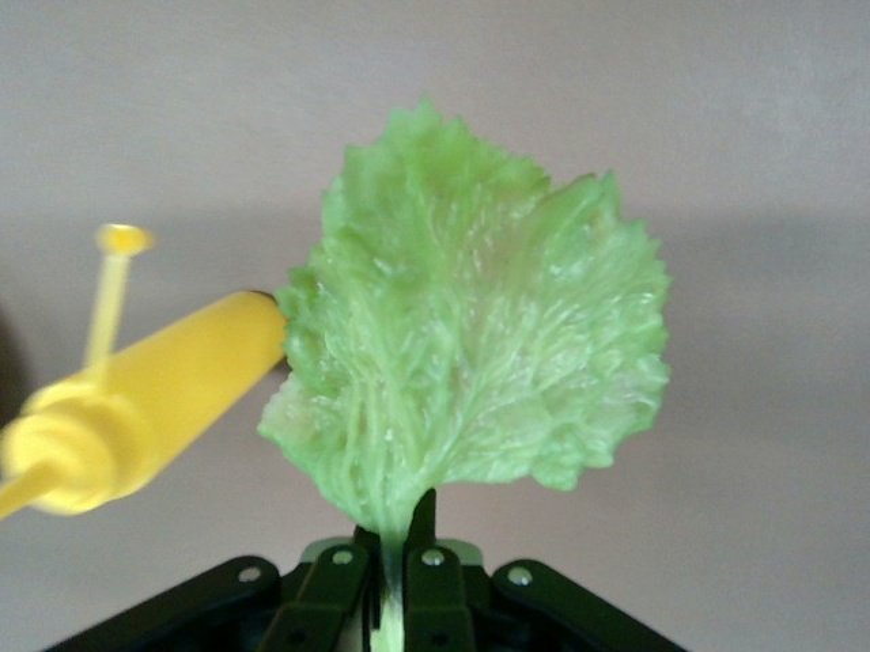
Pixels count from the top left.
In image coordinates, is the green lettuce leaf located right or left of the yellow squeeze bottle?
(A) right
(B) left
(A)
Is the green lettuce leaf narrow enough for the jaws at an opening of 5 cm?
(A) No
(B) Yes
(A)
As seen in the frame, should the yellow squeeze bottle be carried up or down to reach the green lettuce leaf?
(A) down
(B) up
(B)
